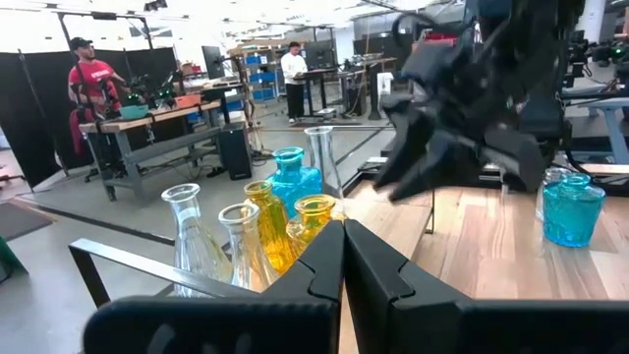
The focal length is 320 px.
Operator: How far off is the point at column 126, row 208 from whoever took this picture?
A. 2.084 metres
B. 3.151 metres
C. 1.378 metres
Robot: B
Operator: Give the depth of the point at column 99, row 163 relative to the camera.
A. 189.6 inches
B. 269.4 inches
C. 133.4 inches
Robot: C
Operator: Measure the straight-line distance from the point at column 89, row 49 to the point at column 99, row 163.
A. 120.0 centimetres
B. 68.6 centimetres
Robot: A
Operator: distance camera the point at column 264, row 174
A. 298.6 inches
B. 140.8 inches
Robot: B
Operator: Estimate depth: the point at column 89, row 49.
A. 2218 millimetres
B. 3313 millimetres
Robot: B
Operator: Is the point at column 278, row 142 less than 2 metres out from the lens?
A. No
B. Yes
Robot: A
